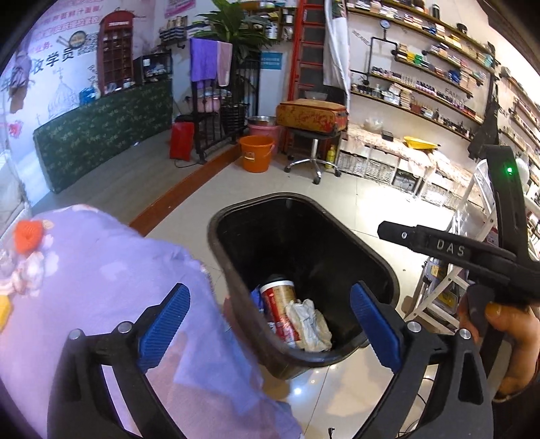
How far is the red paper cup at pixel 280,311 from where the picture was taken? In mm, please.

About 414 millimeters.

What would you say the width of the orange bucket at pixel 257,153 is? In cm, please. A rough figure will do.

About 25 centimeters.

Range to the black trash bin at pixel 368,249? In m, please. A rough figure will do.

About 0.29 meters.

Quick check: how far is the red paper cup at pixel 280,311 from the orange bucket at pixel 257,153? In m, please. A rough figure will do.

About 1.39 meters.

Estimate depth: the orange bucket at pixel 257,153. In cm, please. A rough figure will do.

About 157 centimeters.

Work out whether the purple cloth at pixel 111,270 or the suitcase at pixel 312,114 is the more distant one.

The suitcase.

